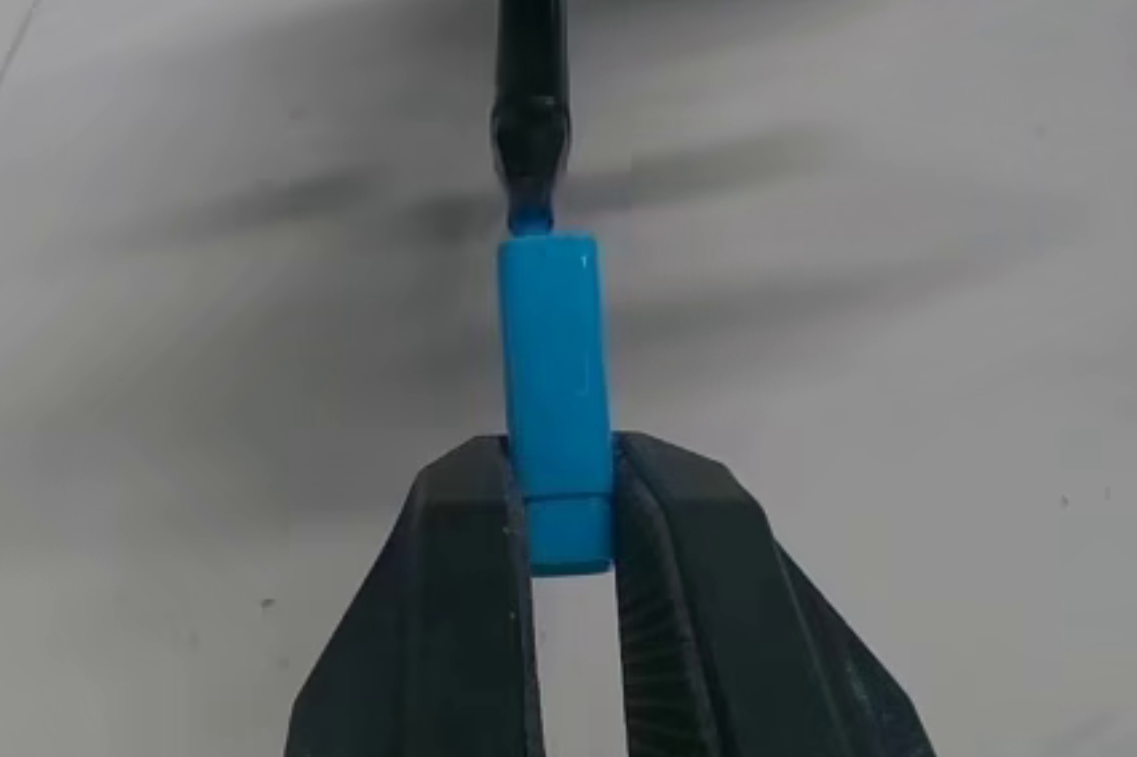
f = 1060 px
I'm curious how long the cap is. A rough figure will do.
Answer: 3 cm
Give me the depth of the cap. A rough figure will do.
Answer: 10 cm
